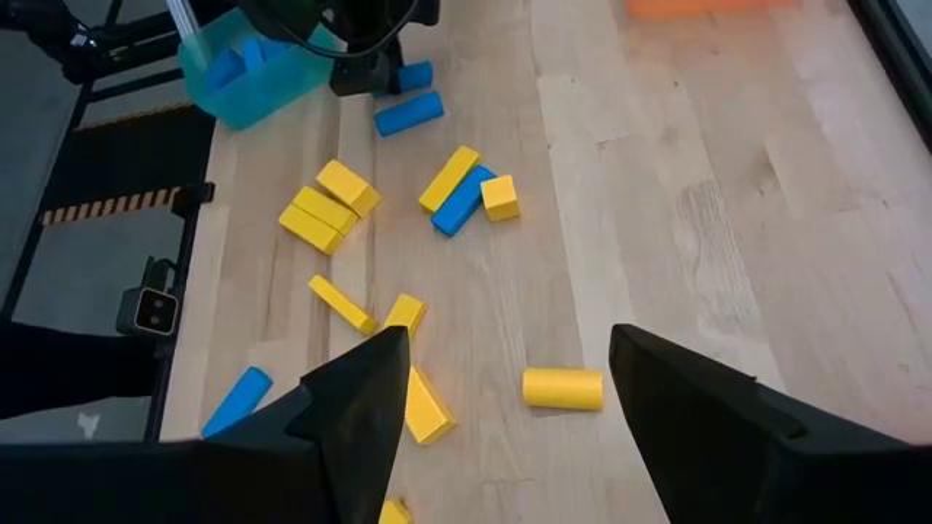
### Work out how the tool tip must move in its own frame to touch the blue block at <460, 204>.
It's 0.018 metres left, 0.051 metres down and 0.352 metres forward in the gripper's frame.

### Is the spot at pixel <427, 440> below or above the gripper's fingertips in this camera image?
In the camera image, the spot at pixel <427, 440> is below the gripper's fingertips.

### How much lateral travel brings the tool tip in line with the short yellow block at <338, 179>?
From here, 0.146 metres left.

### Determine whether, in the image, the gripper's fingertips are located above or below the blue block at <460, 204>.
In the image, the gripper's fingertips are below the blue block at <460, 204>.

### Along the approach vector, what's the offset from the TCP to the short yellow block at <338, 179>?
Close to 0.393 metres.

